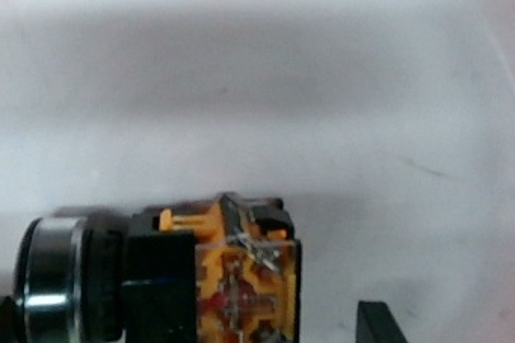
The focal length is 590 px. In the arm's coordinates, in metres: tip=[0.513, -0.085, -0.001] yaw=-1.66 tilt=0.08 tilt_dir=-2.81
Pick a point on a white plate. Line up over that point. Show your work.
White plate: at (186, 12)
Where the gripper would land: (190, 315)
Error right in the picture ≈ 0.002 m
Error up in the picture ≈ 0.083 m
Picture right, in the arm's axes = (cos(yaw), sin(yaw)) = (cos(-1.66), sin(-1.66)) = (-0.089, -0.996)
Picture up, in the arm's axes = (-sin(yaw), cos(yaw)) = (0.996, -0.089)
Move = error right × picture right + error up × picture up = 0.002 × (-0.089, -0.996) + 0.083 × (0.996, -0.089) = (0.082, -0.009) m
Target = tip + move = (0.513, -0.085) + (0.082, -0.009) = (0.595, -0.094) m
Length of the move = √(0.082² + (-0.009)²) = 0.082 m
Lined up before the move (within 0.02 m)? 0.082 ≥ 0.02, so no
